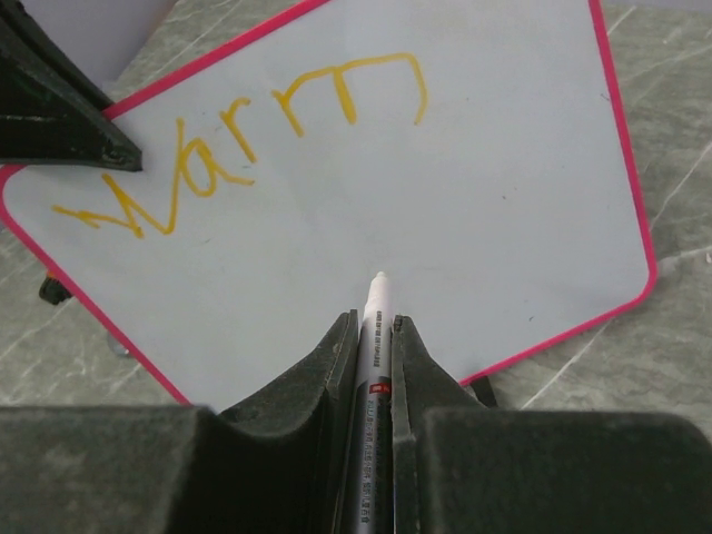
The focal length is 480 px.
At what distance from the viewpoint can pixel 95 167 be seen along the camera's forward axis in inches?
10.99

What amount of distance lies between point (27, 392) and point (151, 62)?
1.501 ft

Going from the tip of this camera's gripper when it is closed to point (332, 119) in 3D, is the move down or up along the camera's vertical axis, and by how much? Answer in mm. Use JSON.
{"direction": "up", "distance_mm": 102}

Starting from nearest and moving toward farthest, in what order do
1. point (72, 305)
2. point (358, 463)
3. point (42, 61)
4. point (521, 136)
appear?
1. point (358, 463)
2. point (42, 61)
3. point (521, 136)
4. point (72, 305)

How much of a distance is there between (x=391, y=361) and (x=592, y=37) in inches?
9.37

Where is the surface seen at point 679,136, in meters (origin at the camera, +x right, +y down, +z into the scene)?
(0.289, -0.117, 0.406)

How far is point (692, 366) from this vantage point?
1.104ft

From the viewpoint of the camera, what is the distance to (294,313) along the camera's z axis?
1.108 feet

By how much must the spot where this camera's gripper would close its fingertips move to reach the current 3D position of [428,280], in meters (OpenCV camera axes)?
(0.044, -0.008, 0.183)

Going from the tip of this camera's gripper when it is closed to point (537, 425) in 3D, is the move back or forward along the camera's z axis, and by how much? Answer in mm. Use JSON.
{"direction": "back", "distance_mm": 117}

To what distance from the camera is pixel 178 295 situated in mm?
324

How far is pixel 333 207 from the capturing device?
11.95 inches

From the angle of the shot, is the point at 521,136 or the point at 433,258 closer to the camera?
the point at 521,136

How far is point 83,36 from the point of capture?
694 millimetres

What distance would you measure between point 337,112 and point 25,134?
156 mm

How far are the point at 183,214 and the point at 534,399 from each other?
285mm

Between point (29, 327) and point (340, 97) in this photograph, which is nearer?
point (340, 97)

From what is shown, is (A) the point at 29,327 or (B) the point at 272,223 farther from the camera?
(A) the point at 29,327

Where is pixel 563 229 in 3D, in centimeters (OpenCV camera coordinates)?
(13.9, -2.5, 31.3)

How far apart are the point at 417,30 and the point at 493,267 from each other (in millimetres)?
159

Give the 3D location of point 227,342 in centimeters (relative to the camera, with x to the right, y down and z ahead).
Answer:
(-8.8, 5.2, 34.3)

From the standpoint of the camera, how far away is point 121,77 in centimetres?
71.4

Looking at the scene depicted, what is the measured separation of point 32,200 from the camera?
28.4cm

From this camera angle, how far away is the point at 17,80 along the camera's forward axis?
233mm

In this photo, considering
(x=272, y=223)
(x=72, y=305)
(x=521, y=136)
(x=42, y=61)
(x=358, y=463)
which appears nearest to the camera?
(x=358, y=463)

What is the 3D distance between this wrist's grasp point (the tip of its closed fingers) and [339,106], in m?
0.165

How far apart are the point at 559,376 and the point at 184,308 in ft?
0.921
